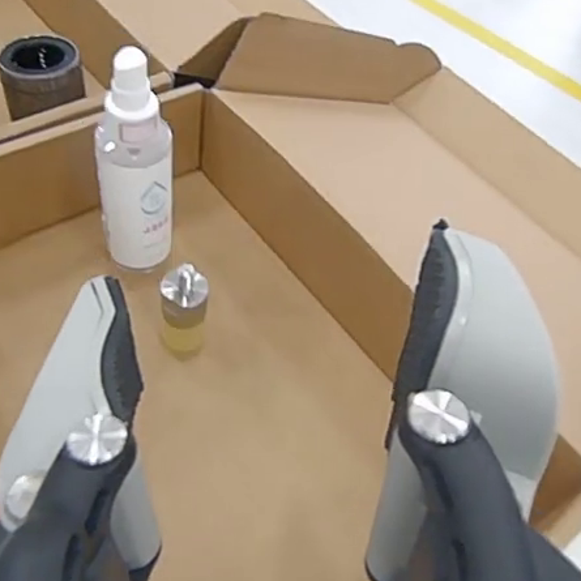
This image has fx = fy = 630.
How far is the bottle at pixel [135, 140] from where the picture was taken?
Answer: The camera is 12.5 inches from the bottle at pixel [135, 140].
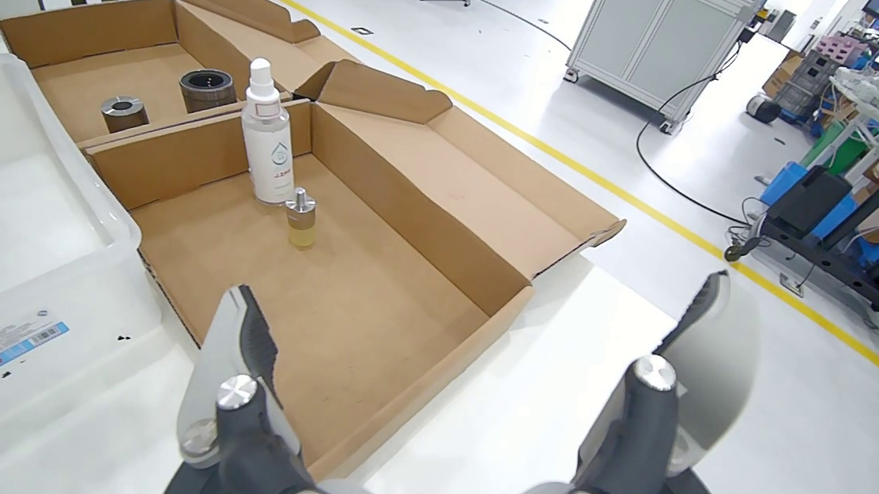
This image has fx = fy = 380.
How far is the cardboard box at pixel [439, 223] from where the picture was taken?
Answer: The camera is 14.7 inches from the cardboard box at pixel [439, 223].
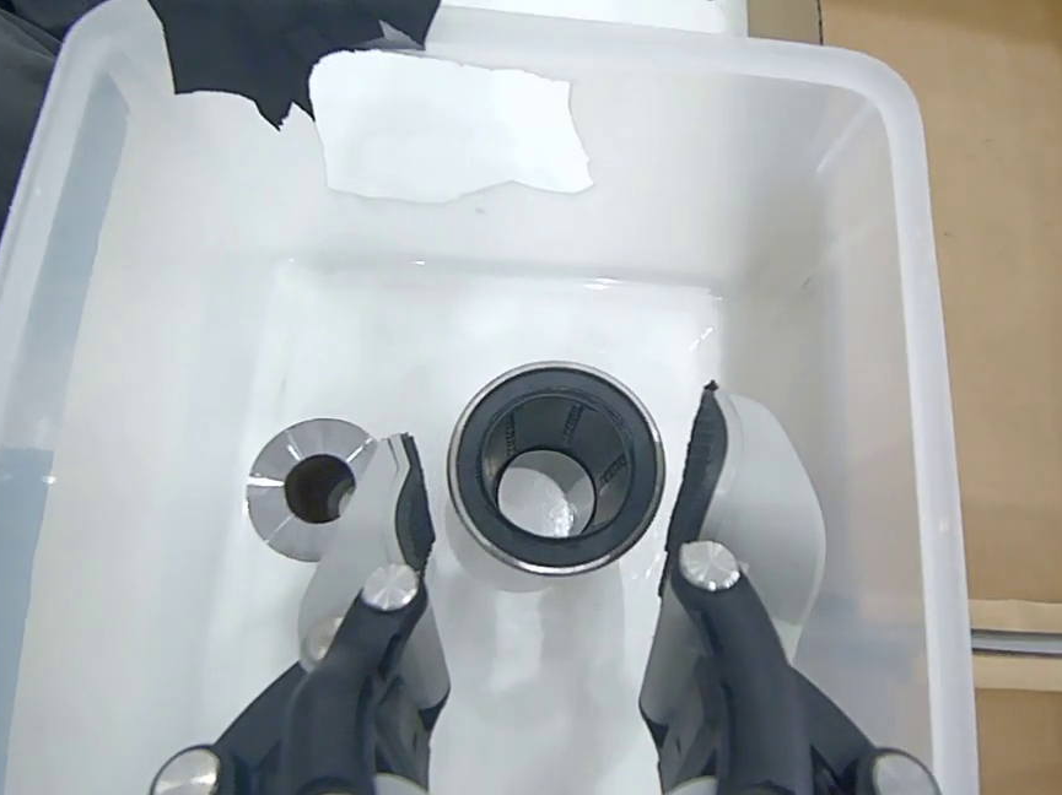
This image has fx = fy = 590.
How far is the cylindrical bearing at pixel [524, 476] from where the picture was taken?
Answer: The camera is 8.3 inches from the cylindrical bearing at pixel [524, 476].
